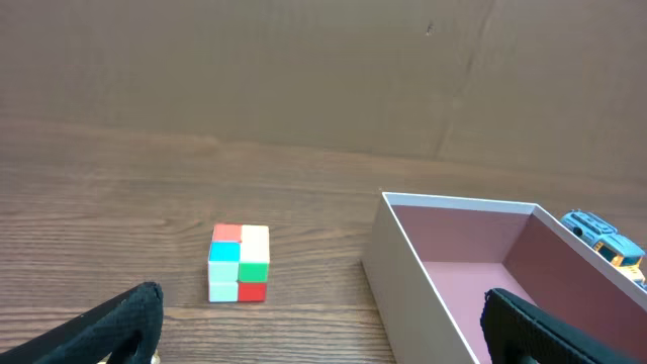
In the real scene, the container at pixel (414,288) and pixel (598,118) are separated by 722mm, point to point.
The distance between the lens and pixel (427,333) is 222mm.
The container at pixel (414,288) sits 245mm from the camera.
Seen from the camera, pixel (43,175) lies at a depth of 404mm.
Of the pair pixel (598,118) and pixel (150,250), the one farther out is pixel (598,118).
